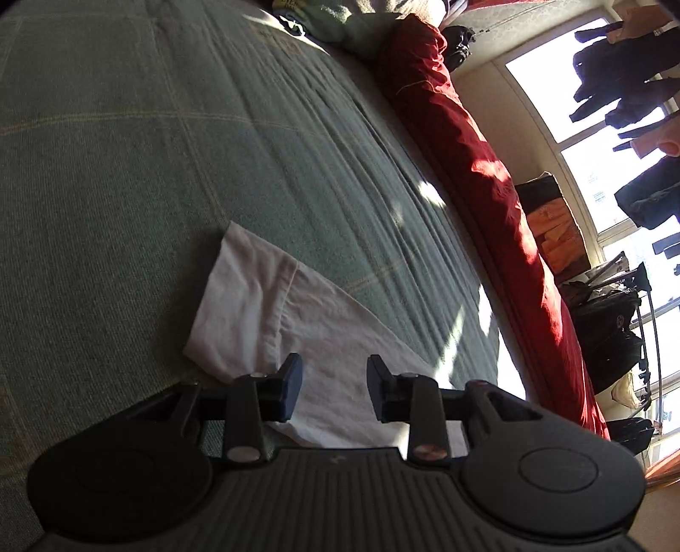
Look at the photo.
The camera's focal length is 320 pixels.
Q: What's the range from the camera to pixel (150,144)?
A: 150 mm.
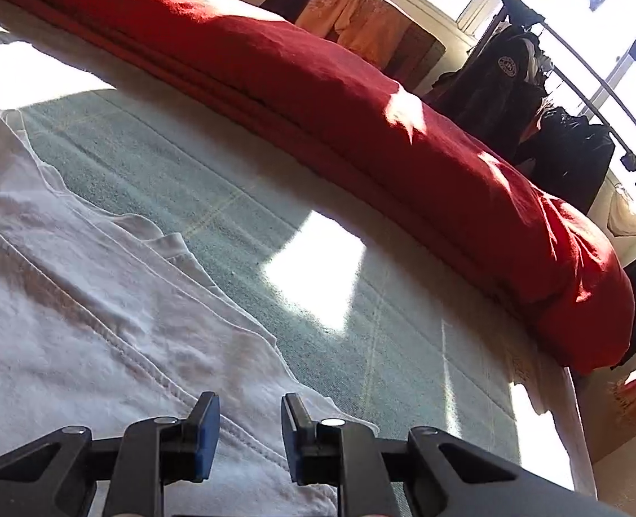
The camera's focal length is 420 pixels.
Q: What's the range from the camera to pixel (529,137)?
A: 1725 mm.
